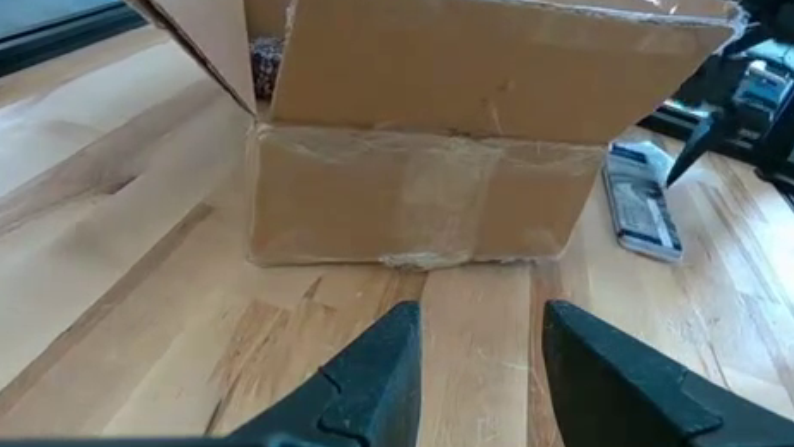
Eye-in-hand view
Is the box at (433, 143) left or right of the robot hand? Left
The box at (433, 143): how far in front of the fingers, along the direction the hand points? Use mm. 200 mm
